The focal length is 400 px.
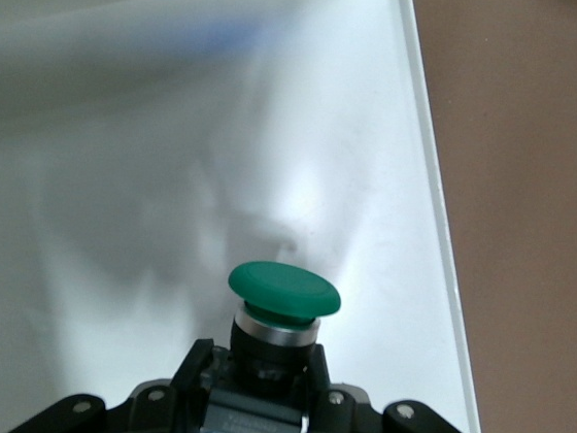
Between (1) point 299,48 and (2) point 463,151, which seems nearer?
(1) point 299,48

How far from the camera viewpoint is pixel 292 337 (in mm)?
134

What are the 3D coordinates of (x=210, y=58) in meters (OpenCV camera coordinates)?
(-0.042, -0.086, 0.218)

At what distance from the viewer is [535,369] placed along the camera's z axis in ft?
0.96

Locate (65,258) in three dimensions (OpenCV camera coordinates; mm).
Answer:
(-124, 23, 220)

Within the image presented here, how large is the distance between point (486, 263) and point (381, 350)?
0.317ft

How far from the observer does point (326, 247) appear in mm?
240

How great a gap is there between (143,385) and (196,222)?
11.5 cm

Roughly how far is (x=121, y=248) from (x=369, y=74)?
17.3 centimetres

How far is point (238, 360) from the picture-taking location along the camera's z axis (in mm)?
138

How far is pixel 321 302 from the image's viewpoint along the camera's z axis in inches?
5.59

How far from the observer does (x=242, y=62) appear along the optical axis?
220mm

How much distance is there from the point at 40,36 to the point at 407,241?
0.772ft

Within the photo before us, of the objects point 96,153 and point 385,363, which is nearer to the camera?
point 96,153

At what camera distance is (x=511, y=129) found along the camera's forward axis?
26.4 centimetres

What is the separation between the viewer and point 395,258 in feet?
0.82

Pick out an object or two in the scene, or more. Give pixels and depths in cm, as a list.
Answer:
- white drawer floor [162, 178]: 22.2 cm

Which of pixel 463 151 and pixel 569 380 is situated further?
pixel 569 380
